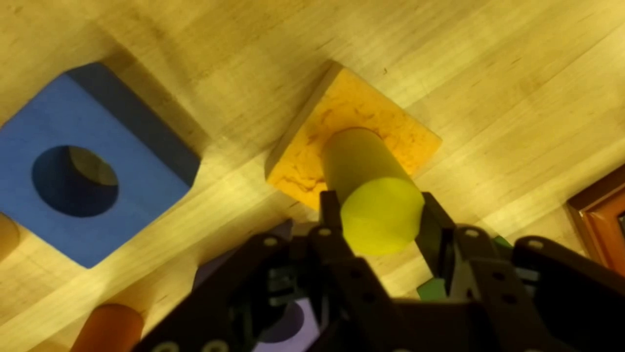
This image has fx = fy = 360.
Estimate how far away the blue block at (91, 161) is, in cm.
17.3
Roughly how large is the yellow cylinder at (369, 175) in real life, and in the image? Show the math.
True size ≈ 6.7 cm
Opposite edges: (354, 128), (395, 252)
Size in the image = √((395 - 354)² + (252 - 128)²) = 131 px
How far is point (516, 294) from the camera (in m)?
0.09
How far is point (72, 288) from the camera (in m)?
0.24
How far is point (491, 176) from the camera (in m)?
0.24
